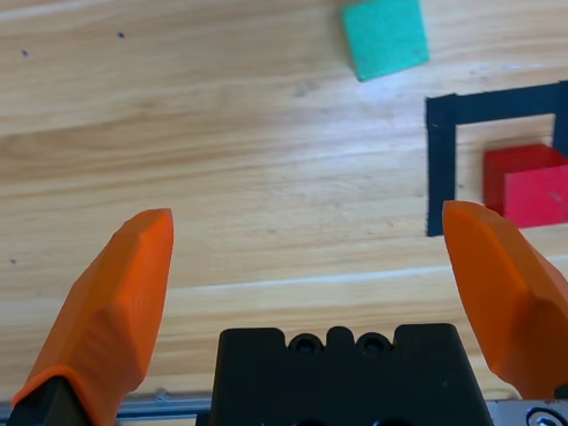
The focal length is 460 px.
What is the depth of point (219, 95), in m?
0.302
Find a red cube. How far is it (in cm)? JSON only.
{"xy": [528, 178], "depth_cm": 27.1}
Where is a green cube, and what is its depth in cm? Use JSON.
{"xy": [383, 24], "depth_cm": 24.1}
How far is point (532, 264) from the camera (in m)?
0.102
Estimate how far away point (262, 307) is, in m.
0.371
